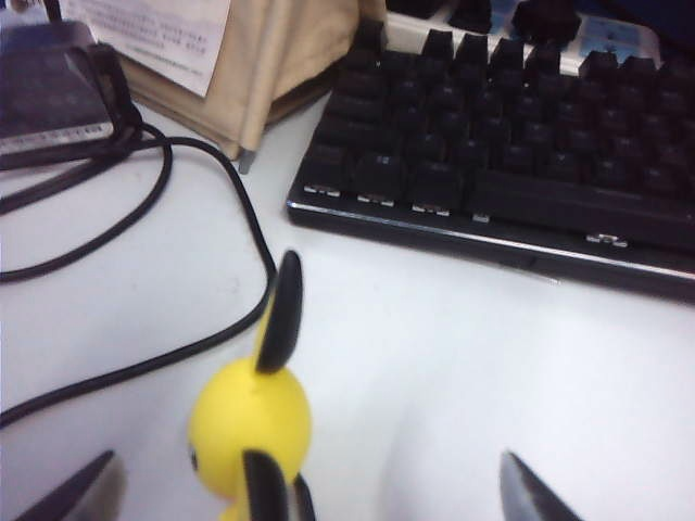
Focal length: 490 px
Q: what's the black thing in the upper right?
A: a computer keyboard
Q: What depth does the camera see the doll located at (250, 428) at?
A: About 10.8 cm
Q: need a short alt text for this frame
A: Yellow figurine with black-tipped ears on a white desk
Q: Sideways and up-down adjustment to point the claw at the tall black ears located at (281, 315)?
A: Left 0.8 cm, then up 1.5 cm
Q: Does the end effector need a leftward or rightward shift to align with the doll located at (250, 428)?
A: Left
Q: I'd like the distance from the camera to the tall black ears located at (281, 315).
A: About 11.0 cm
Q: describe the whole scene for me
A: A white desk seen from above, with a yellow figurine that has black-tipped ears near the bottom and a black keyboard at the upper right. On the left there's a dark device with black cables running across the desk, and behind it a tan bag or box-like item with a printed white paper on it. Dark gripper tips show at the bottom edge, and the image is a bit blurry.
